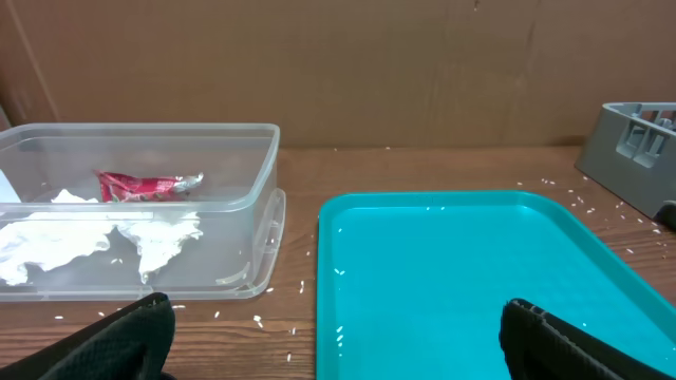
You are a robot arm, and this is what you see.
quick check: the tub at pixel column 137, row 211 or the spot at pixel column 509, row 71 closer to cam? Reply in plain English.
The tub at pixel column 137, row 211, I think.
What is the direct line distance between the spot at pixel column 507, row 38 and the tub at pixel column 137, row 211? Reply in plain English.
Roughly 567 mm.
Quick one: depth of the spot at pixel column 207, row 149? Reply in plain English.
426 mm, roughly.
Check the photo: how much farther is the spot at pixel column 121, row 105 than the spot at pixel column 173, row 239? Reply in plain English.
by 272 mm
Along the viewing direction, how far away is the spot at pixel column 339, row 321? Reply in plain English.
It's 291 mm away.
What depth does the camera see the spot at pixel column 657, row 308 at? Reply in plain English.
Somewhere near 295 mm.
